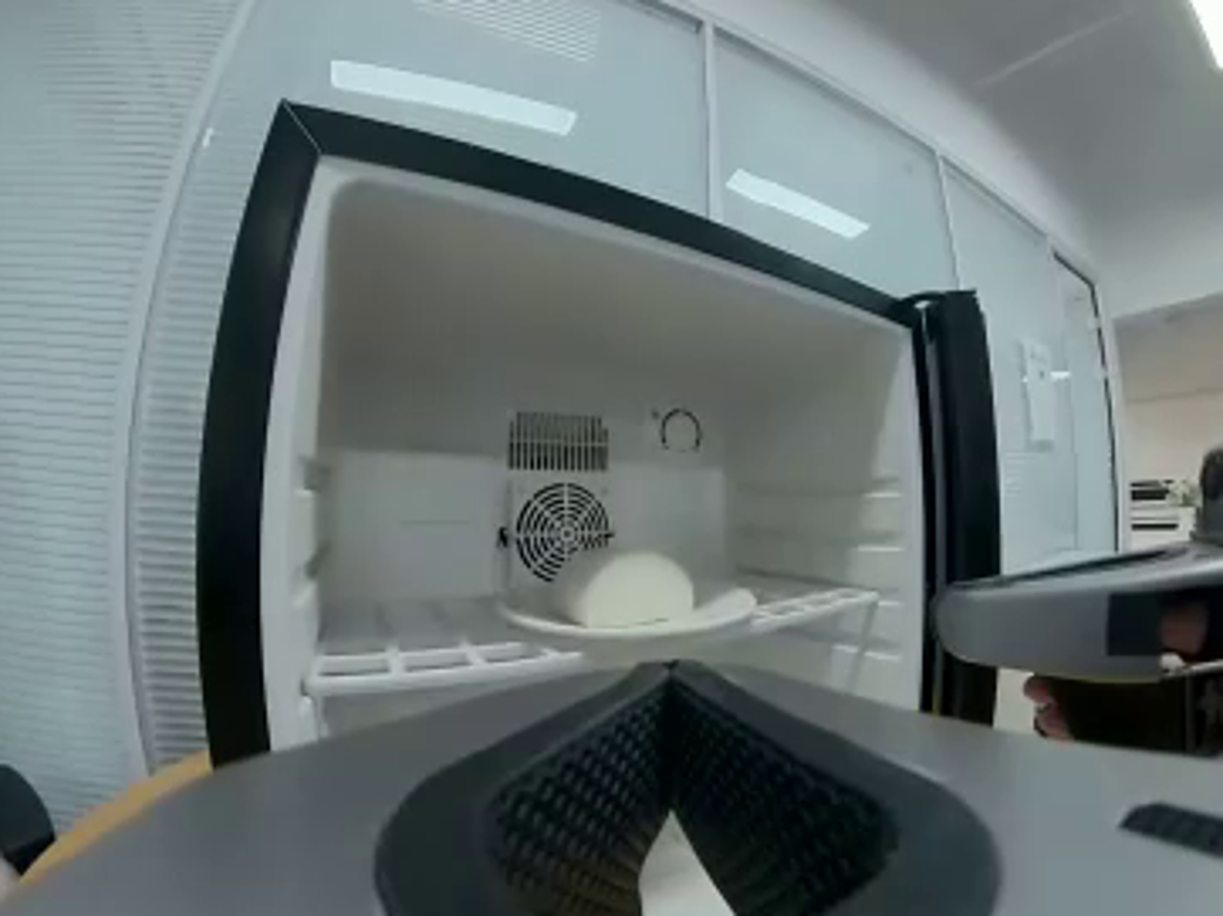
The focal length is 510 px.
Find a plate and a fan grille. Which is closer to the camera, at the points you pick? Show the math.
Plate: pixel (724, 610), depth ≈ 28.8 cm
Fan grille: pixel (559, 525), depth ≈ 39.1 cm
Depths: 28.8 < 39.1
Closer: plate
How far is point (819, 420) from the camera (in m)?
0.406
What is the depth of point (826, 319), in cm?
31.8
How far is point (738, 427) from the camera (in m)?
0.489
